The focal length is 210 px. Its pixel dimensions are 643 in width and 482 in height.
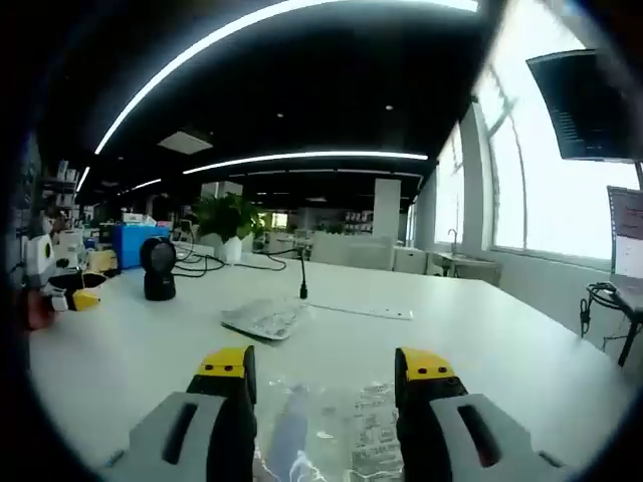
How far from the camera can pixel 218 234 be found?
0.806 metres

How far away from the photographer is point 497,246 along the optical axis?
1493mm

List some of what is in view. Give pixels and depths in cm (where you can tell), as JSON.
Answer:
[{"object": "white table", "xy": [522, 351]}, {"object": "green potted plant", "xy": [227, 223], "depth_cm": 80.0}, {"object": "blue plastic crate", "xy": [134, 244]}]

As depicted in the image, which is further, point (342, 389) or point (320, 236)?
point (320, 236)

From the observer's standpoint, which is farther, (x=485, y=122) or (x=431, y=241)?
(x=431, y=241)

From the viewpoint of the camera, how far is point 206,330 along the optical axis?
10.96 inches

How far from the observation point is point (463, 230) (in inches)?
87.04

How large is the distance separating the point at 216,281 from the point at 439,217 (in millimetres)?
3842

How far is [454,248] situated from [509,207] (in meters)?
1.053

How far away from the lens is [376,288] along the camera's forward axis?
0.661 m

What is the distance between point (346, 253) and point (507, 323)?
0.891 m

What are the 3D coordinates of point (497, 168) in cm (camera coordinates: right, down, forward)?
(158.9, -78.0, 151.2)

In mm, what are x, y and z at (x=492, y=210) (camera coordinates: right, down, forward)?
(1579, -379, 1674)

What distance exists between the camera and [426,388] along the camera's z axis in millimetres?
64

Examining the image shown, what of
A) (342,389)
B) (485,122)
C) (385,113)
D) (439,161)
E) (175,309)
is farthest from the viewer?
(439,161)

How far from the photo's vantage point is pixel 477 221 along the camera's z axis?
1.859 m

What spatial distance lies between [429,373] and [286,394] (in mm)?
173

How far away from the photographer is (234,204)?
2.609 ft
